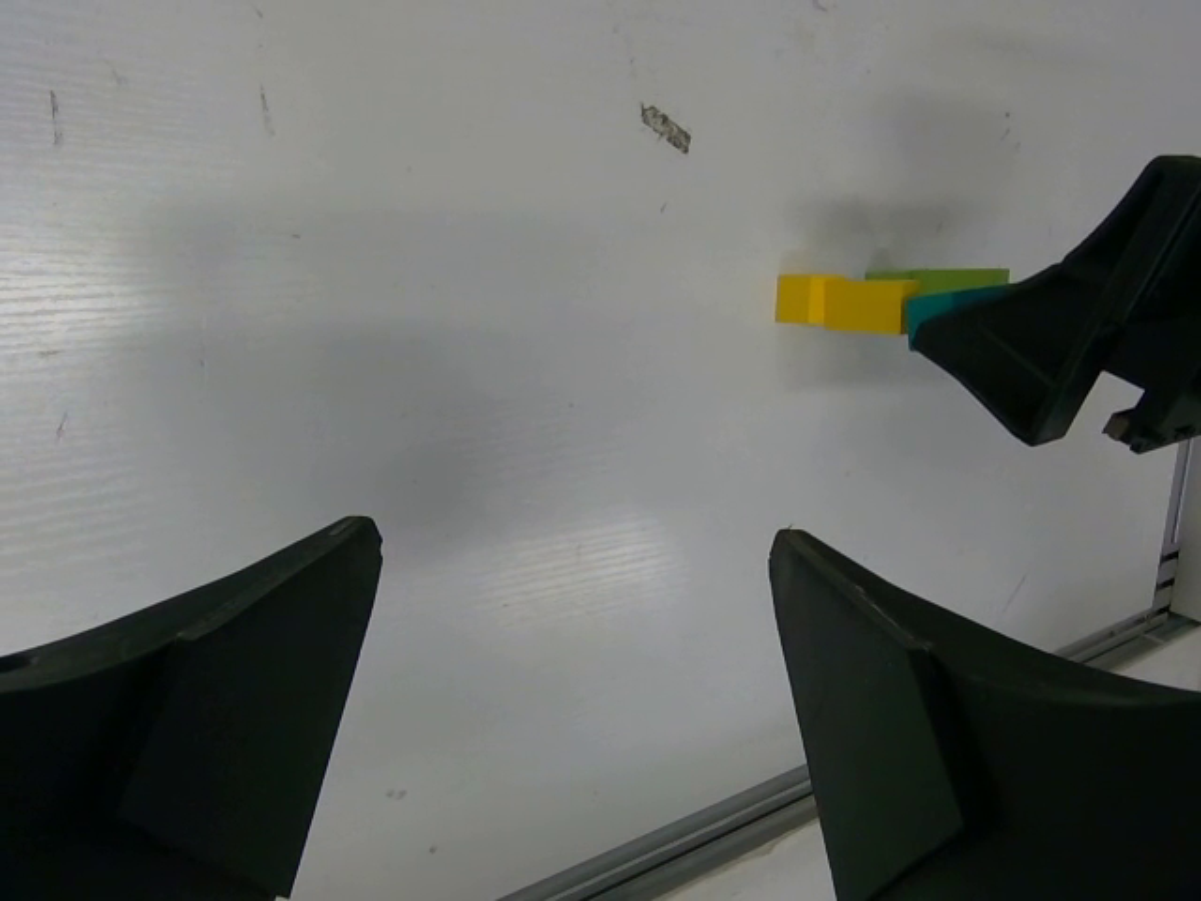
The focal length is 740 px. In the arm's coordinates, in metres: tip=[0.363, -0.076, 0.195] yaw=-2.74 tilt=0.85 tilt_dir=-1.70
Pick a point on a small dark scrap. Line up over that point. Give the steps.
Small dark scrap: at (657, 121)
Going straight down, the gripper lands at: (372, 430)
Gap right in the picture: about 0.136 m
Gap up in the picture: about 0.137 m
Picture right, in the arm's axes = (cos(yaw), sin(yaw)) = (cos(-2.74), sin(-2.74)) = (-0.920, -0.391)
Picture up, in the arm's axes = (-sin(yaw), cos(yaw)) = (0.391, -0.920)
Move = gap right * picture right + gap up * picture up = 0.136 * (-0.920, -0.391) + 0.137 * (0.391, -0.920) = (-0.072, -0.179) m
Goal = tip + move = (0.363, -0.076) + (-0.072, -0.179) = (0.291, -0.255) m
Distance to move = sqrt((-0.072)^2 + (-0.179)^2) = 0.193 m
Lined up before the move (within 0.02 m)? 0.193 >= 0.02, so no
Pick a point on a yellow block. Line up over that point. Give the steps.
Yellow block: at (832, 301)
Going straight down, the gripper lands at: (372, 430)
Gap right in the picture: about 0.226 m
Gap up in the picture: about 0.056 m
Picture right, in the arm's axes = (cos(yaw), sin(yaw)) = (cos(-2.74), sin(-2.74)) = (-0.920, -0.391)
Picture up, in the arm's axes = (-sin(yaw), cos(yaw)) = (0.391, -0.920)
Move = gap right * picture right + gap up * picture up = 0.226 * (-0.920, -0.391) + 0.056 * (0.391, -0.920) = (-0.186, -0.140) m
Goal = tip + move = (0.363, -0.076) + (-0.186, -0.140) = (0.177, -0.216) m
Distance to move = sqrt((-0.186)^2 + (-0.140)^2) = 0.233 m
Lined up before the move (within 0.02 m)? 0.233 >= 0.02, so no
